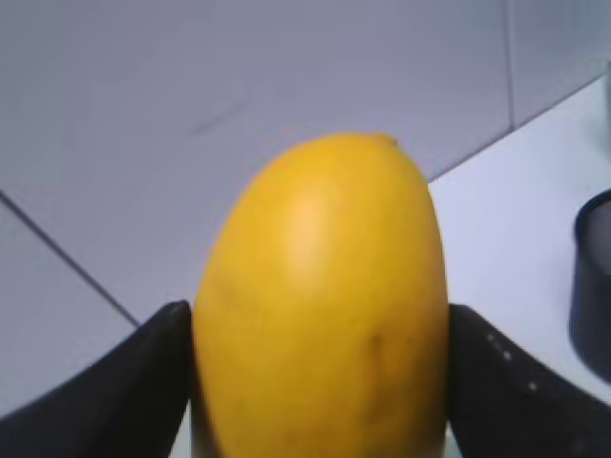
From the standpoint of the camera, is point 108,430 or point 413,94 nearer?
point 108,430

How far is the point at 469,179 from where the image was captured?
16.40 inches

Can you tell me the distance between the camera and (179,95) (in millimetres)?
306

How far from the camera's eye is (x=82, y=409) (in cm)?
7.3

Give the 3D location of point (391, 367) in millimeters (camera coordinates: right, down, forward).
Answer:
(16, 28, 86)

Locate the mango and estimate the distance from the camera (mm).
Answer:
(320, 305), 84 mm

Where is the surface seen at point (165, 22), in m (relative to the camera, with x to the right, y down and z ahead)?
(-0.083, -0.113, 0.281)

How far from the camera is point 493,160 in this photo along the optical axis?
0.42 meters

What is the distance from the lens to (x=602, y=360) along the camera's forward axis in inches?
10.49

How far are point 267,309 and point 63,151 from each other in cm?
25.3

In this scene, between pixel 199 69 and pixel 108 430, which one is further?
pixel 199 69

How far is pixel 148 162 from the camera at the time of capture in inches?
12.52

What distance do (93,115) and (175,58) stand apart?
0.200 feet

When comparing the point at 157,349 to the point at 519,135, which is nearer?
the point at 157,349

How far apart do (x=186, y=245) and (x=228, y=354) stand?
0.935ft

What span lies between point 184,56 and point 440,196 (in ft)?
0.80

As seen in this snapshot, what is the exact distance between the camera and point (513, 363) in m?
0.09

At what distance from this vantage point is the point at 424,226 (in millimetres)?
98
